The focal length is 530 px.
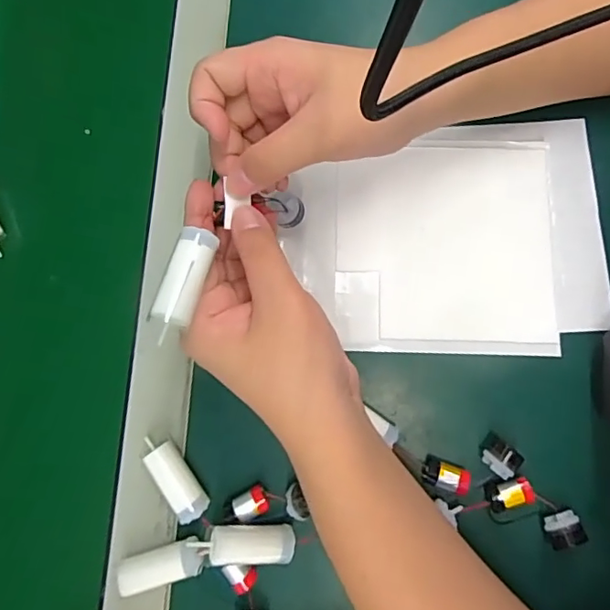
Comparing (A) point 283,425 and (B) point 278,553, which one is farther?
(B) point 278,553

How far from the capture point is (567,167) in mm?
356

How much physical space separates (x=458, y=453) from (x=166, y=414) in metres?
0.194

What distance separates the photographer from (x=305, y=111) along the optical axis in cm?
26.5

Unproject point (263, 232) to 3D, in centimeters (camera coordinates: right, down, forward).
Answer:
(-2.2, -4.0, 28.2)

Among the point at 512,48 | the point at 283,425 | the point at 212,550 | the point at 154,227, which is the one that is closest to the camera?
the point at 512,48

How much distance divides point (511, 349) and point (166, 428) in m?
0.236

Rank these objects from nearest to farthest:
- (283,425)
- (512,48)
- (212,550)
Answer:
(512,48), (283,425), (212,550)

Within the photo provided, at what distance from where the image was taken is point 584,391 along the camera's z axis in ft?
1.146

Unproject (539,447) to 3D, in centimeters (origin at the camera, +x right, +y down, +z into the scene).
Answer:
(15.3, 9.1, 35.3)

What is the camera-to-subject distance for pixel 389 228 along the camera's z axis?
0.363 m

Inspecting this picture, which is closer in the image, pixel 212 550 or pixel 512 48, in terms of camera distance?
pixel 512 48

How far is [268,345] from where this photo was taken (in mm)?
266

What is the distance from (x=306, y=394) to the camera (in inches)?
10.41

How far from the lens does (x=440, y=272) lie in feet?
1.190

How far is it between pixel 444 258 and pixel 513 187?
0.071m

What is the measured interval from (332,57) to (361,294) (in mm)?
159

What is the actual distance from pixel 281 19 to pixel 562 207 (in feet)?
0.850

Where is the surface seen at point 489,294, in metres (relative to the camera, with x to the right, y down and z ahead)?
(0.128, -0.008, 0.360)

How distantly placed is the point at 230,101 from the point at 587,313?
0.270m

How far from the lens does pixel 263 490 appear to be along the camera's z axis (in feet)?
1.171

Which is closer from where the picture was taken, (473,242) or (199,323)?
(199,323)

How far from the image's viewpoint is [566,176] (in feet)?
1.167
